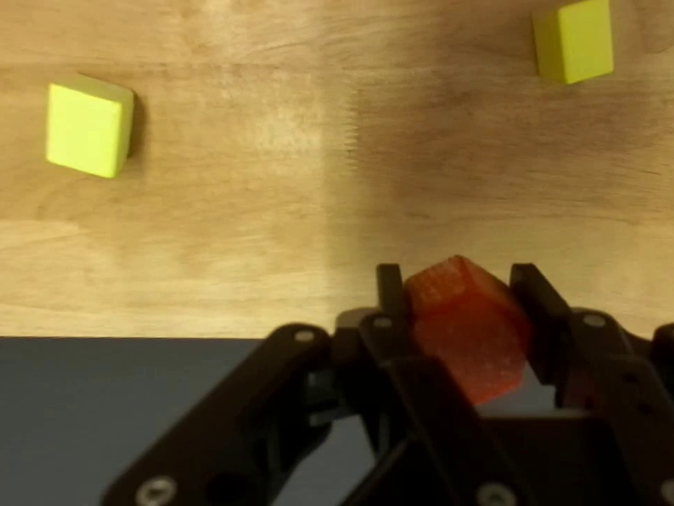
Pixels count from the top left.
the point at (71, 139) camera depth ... 226 mm
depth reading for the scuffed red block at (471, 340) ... 142 mm
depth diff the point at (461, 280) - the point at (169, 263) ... -131 mm
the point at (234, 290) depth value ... 285 mm
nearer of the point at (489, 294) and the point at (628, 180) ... the point at (489, 294)
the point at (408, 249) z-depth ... 267 mm
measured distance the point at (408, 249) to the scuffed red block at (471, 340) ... 128 mm
